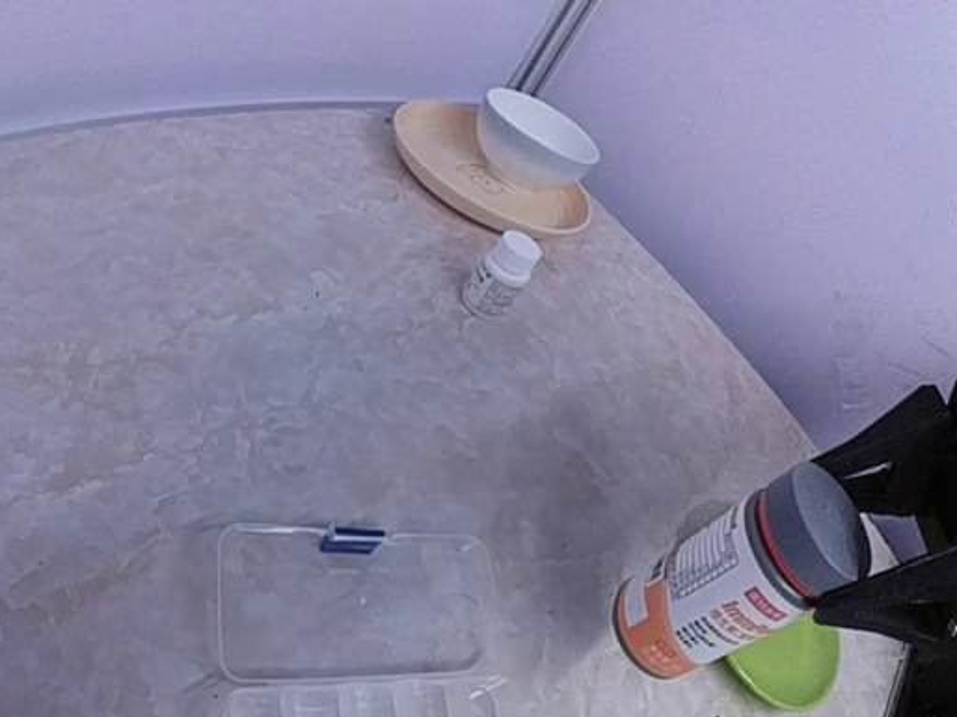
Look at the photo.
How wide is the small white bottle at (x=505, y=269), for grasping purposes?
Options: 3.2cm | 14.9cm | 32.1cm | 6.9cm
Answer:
3.2cm
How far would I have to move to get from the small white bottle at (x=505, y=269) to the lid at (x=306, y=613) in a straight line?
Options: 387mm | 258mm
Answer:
258mm
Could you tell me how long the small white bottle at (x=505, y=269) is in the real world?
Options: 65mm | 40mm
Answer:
65mm
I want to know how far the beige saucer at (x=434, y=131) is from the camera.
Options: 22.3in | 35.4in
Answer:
22.3in
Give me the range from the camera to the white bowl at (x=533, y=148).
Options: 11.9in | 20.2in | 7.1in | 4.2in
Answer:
20.2in
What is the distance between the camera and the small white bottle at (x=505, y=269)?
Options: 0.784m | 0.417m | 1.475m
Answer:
0.417m
